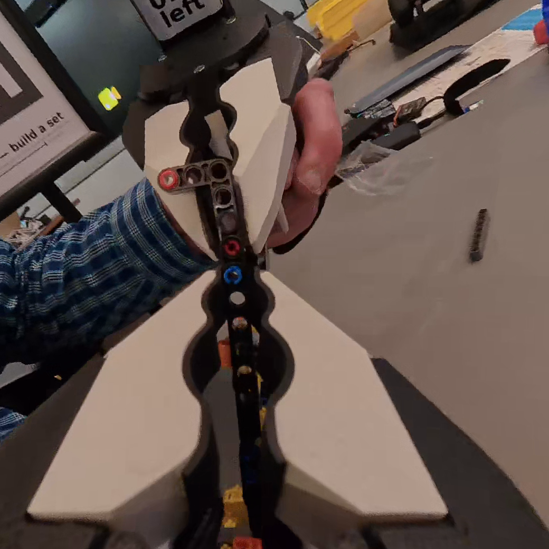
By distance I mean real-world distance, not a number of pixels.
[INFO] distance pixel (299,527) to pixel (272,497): 0.3 in
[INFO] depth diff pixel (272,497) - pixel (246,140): -3.5 in
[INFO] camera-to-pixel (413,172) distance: 19.6 in
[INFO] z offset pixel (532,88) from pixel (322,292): 4.0 in
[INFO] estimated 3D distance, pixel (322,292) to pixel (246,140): 9.9 in
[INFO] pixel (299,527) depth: 2.8 in
